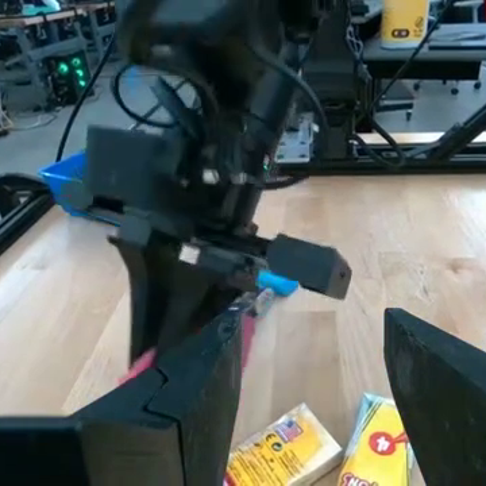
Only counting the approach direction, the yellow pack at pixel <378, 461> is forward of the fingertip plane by 8.0 centimetres.
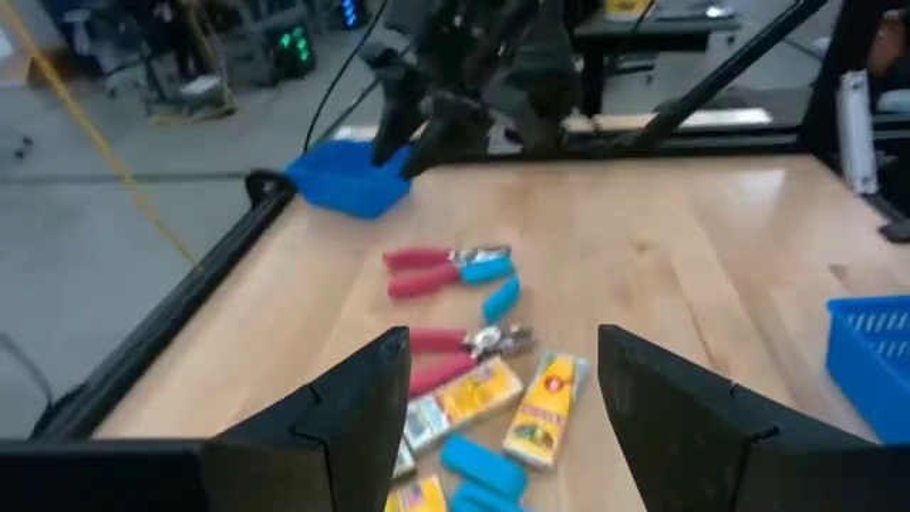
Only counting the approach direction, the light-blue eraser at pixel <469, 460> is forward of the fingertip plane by 14.0 centimetres.
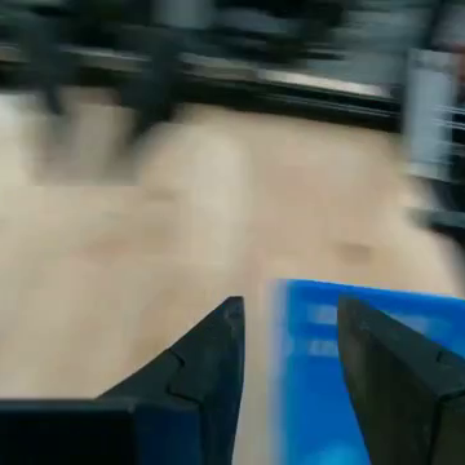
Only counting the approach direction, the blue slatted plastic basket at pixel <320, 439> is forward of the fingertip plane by 7.0 centimetres.
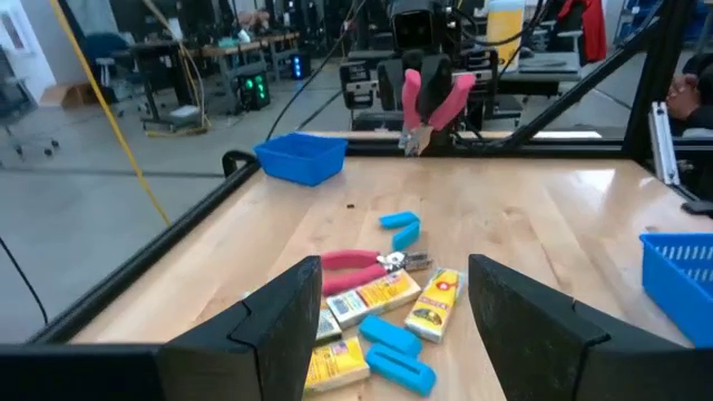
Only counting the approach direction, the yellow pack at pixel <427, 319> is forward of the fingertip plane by 17.7 centimetres.
